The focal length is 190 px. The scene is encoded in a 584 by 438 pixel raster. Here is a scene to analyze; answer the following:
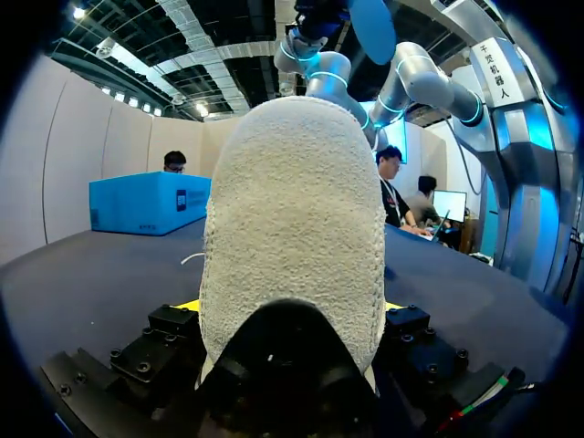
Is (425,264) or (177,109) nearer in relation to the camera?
(425,264)

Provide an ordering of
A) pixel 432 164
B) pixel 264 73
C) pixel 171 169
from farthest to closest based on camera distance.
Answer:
1. pixel 264 73
2. pixel 432 164
3. pixel 171 169

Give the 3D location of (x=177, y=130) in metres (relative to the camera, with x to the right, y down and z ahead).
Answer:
(-1.542, -1.263, 2.088)

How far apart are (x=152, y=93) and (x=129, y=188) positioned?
593.7 centimetres

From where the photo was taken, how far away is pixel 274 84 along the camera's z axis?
15.192 feet

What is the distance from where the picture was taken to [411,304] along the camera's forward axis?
0.496ft

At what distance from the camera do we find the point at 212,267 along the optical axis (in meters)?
0.061

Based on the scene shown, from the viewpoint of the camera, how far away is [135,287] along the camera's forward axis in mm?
149

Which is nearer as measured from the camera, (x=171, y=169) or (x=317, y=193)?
(x=317, y=193)

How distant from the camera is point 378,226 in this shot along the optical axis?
2.50 inches

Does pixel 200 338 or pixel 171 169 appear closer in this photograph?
pixel 200 338

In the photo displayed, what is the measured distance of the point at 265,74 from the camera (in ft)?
13.689

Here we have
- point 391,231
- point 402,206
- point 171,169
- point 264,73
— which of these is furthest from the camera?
point 264,73

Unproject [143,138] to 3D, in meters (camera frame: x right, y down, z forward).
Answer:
(-1.804, -1.048, 1.691)

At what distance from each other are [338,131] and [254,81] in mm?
6121

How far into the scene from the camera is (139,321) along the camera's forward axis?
0.341ft

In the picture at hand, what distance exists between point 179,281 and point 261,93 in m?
6.330

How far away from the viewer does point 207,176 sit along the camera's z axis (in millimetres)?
2515

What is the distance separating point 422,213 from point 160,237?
6.799ft

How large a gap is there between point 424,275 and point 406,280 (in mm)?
41

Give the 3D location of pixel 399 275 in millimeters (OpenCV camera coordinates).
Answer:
(144, 69, 221)

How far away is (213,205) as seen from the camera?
6.5cm

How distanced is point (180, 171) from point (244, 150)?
164.8 centimetres
